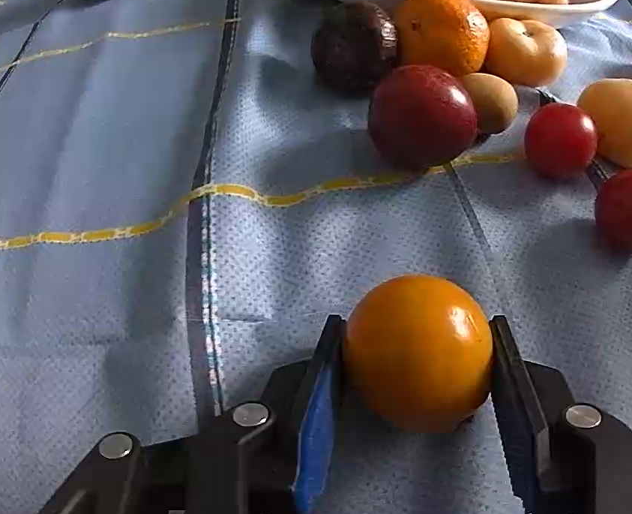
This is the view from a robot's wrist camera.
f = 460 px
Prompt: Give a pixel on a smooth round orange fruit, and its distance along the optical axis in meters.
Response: (x=418, y=352), 0.093 meters

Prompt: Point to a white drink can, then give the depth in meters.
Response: not in the image

